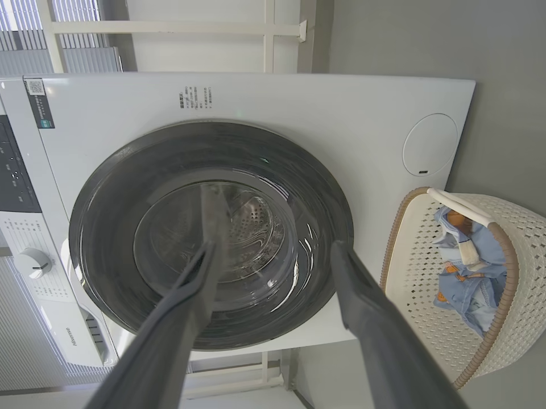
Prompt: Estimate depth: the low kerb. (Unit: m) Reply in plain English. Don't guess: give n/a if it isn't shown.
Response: n/a

Prompt: Camera distance of the spot at pixel (70, 338) in m? Reply in plain English.
Response: Somewhere near 0.558 metres.

Prompt: What is the Euclidean distance between the spot at pixel (327, 129) and the control knob @ (33, 262) in m? Reply in plain English. Don't guess: give n/a if it isn't shown.
Response: Just about 0.531 metres.

